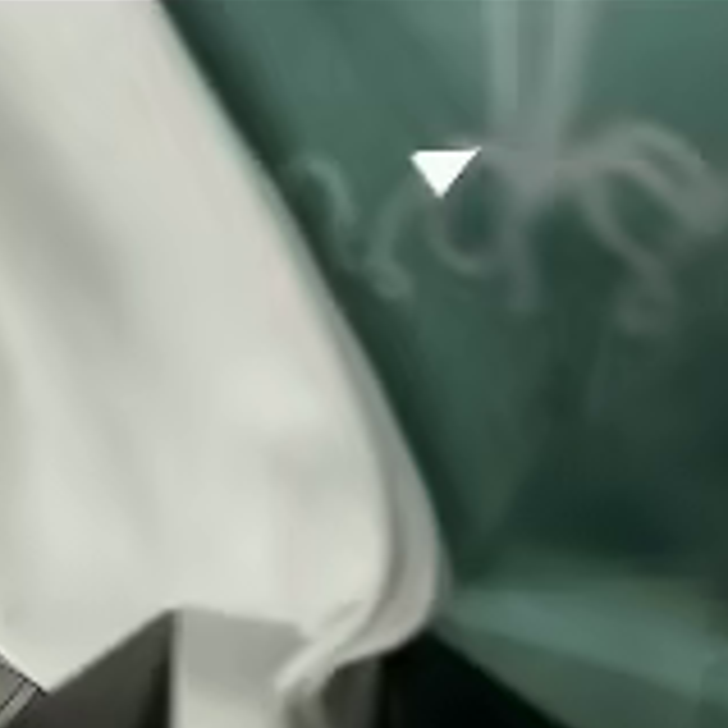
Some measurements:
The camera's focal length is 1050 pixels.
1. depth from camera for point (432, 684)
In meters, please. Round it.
It's 0.15 m away.
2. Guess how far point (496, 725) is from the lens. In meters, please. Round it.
Point (496, 725) sits about 0.14 m away.
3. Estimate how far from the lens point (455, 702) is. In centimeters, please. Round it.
15 cm, roughly.
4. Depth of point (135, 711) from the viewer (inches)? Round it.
Looks like 6 in.
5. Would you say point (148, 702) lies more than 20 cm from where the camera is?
No.
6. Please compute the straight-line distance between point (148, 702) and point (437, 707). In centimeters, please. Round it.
I'd say 4 cm.
